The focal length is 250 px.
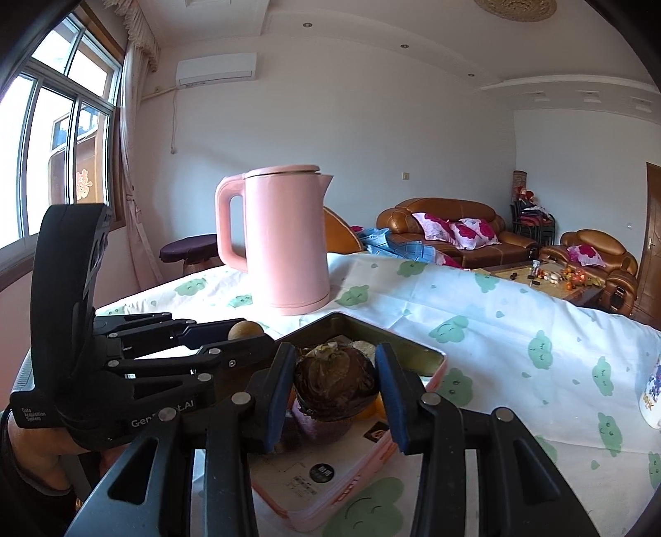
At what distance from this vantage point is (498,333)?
306 millimetres

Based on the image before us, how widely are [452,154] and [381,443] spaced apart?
3604 mm

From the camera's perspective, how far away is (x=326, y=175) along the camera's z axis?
36.5 cm

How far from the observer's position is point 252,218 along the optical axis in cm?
36.4

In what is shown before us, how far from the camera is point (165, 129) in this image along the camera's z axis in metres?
1.695

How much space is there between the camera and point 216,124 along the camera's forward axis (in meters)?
1.877

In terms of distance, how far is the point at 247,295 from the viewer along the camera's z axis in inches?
18.35

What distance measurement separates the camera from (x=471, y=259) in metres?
2.137

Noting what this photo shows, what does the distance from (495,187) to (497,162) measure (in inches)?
16.73

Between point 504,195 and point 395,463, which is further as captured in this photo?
point 504,195

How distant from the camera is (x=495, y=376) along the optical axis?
23.8 centimetres

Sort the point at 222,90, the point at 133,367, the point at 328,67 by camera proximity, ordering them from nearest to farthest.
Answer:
the point at 133,367
the point at 222,90
the point at 328,67

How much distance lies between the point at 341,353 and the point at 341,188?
2.635 metres

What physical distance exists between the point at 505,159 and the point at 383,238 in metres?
3.578

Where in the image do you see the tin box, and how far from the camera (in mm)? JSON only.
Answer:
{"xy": [413, 355], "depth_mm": 248}

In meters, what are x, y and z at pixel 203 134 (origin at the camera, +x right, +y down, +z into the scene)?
(-1.242, -1.427, 1.873)

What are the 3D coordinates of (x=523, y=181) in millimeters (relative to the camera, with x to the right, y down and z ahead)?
(3232, -1753, 3169)

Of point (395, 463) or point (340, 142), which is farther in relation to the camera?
point (340, 142)
